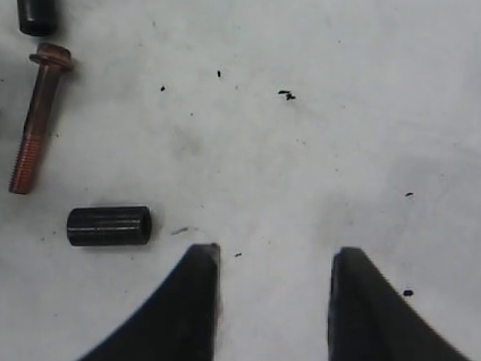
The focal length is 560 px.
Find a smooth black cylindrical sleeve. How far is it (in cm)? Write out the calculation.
Position in the image: (102, 226)
Edges: (67, 226), (151, 226)
Size in the image = 151 - 67 = 84 px
Physical size ≈ 3.7 cm
Distance = focal length × physical size / size in the image = 560 × 3.7 / 84 = 24.7 cm
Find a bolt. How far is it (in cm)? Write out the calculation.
Position in the image: (55, 59)
Edges: (31, 190), (53, 44)
Size in the image = √((53 - 31)² + (190 - 44)²) = 148 px
Physical size ≈ 7.3 cm
Distance = focal length × physical size / size in the image = 560 × 7.3 / 148 = 27.6 cm
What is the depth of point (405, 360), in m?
0.080
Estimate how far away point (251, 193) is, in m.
0.267
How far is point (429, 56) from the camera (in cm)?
27.2
